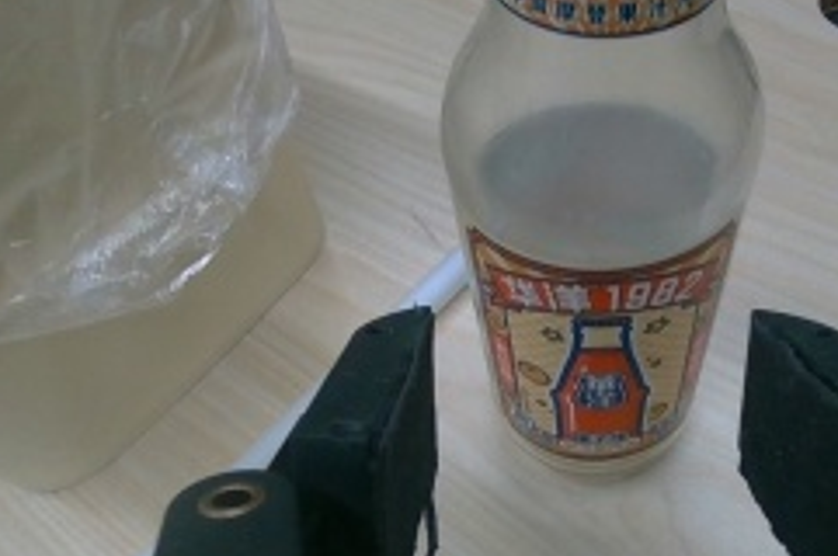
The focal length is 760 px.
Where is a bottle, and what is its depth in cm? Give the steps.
Location: (599, 227)
Opposite edges: (450, 182), (749, 182)
Apparent span = 749 - 450 = 299 px
Actual span ~ 5.6 cm
Distance = focal length * actual span / apparent span = 760 * 5.6 / 299 = 14.2 cm
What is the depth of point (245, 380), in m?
0.258
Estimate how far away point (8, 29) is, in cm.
15.4
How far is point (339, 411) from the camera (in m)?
0.076
